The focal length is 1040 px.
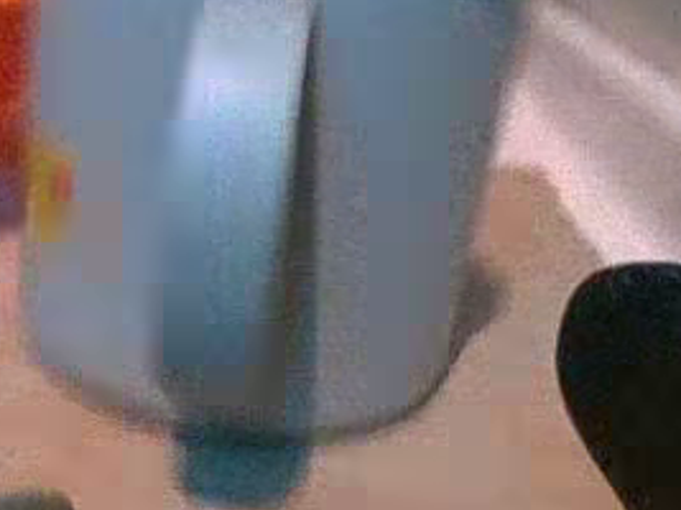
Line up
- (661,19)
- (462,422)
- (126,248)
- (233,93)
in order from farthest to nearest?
(661,19)
(462,422)
(126,248)
(233,93)

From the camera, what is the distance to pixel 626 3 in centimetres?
35.9

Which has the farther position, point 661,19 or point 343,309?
point 661,19

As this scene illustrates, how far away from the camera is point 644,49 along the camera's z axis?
13.10 inches

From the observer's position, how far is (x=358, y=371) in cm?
15.4

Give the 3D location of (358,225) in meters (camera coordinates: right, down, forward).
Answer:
(0.002, -0.004, 0.140)

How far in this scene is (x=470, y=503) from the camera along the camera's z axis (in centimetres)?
15.4

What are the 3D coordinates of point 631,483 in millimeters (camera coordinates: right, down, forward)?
(27, 21, 100)

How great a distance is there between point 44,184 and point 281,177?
0.047 metres

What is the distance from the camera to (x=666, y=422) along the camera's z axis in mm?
92

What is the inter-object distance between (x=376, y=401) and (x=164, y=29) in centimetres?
6.7

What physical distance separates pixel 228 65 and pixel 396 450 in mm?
73

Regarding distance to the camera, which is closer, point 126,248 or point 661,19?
point 126,248

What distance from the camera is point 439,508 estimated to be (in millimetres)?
151

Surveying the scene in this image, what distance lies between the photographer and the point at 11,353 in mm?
170

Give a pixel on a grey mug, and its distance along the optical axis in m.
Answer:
(269, 141), 0.115 m

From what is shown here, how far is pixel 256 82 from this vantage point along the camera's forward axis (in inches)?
4.56
